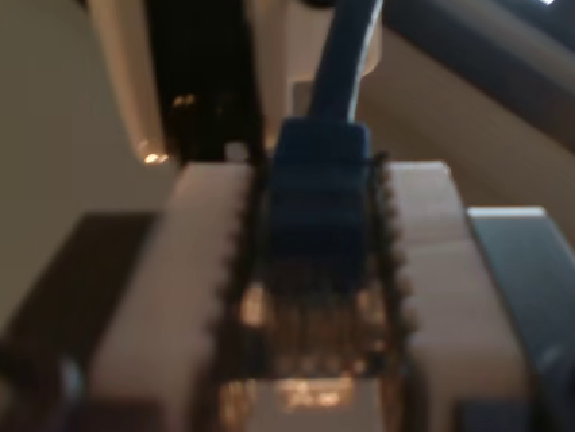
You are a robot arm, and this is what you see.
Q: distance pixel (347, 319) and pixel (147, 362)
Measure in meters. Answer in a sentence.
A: The Euclidean distance from pixel (347, 319) to pixel (147, 362) measures 0.026 m.
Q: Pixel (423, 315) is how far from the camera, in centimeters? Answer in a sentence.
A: From where the picture was taken, pixel (423, 315) is about 8.0 cm away.
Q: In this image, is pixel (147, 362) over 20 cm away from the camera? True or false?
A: False.
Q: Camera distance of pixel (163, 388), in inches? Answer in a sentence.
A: From where the picture was taken, pixel (163, 388) is about 2.9 in away.
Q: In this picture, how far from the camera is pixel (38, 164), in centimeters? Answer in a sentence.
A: The z-distance from the camera to pixel (38, 164) is 170.0 cm.
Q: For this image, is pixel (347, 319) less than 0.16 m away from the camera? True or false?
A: True.
